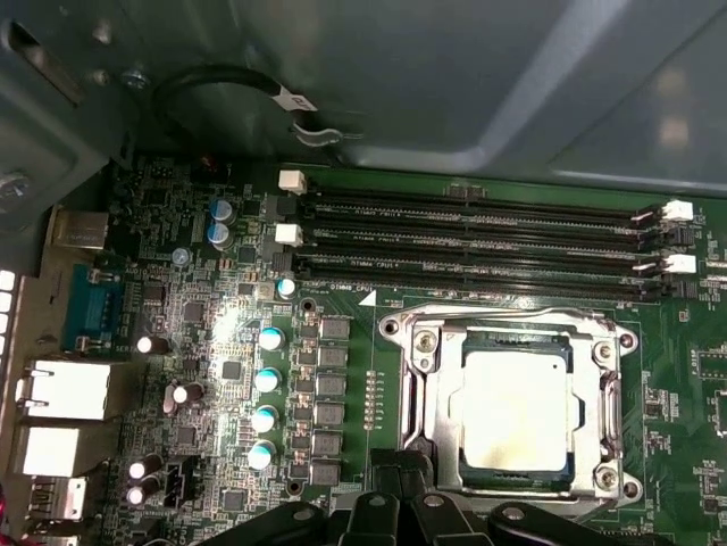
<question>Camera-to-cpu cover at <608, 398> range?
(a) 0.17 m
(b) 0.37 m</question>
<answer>(a)</answer>
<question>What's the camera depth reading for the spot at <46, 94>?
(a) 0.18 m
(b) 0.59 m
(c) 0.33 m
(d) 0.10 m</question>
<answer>(d)</answer>
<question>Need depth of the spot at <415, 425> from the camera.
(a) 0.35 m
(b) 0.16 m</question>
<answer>(b)</answer>
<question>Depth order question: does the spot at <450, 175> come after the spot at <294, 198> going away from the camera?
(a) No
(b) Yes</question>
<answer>(b)</answer>
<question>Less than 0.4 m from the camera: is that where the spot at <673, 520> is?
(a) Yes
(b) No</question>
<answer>(a)</answer>
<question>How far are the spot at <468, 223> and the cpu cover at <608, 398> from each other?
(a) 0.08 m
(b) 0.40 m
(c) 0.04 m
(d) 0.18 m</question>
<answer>(a)</answer>
